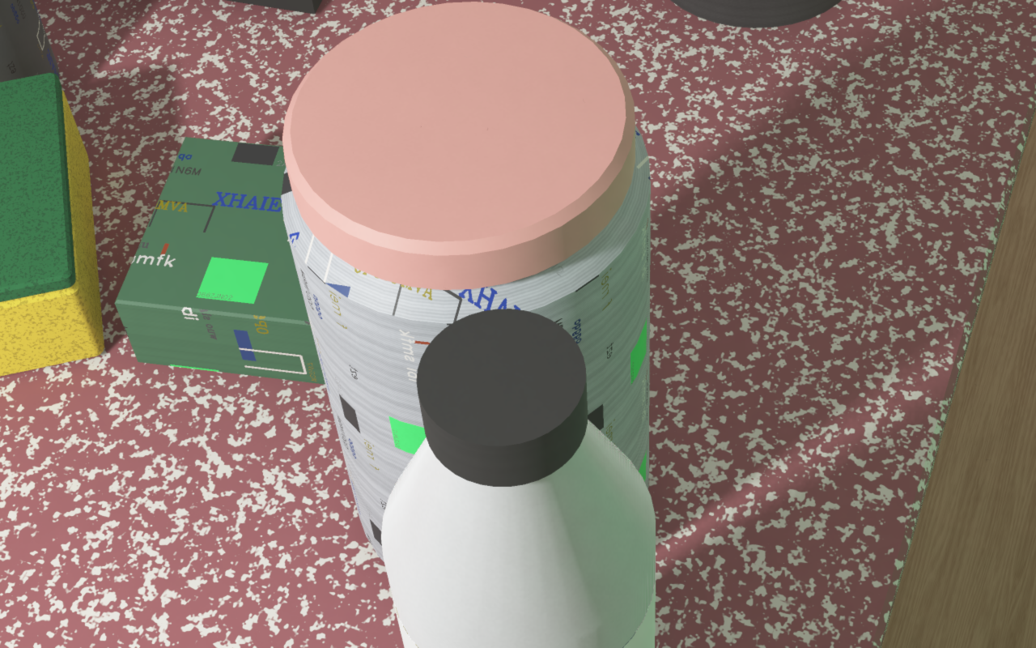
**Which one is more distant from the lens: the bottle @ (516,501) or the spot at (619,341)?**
the spot at (619,341)

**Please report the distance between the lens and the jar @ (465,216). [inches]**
13.4 inches

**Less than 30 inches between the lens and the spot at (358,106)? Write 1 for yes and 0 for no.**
1

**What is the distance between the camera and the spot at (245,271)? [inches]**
19.5 inches

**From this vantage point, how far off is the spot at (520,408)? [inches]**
11.4 inches

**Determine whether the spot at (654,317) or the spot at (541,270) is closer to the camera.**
the spot at (541,270)

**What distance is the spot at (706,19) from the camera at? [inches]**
23.4 inches

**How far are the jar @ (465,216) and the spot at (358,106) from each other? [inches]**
1.6 inches

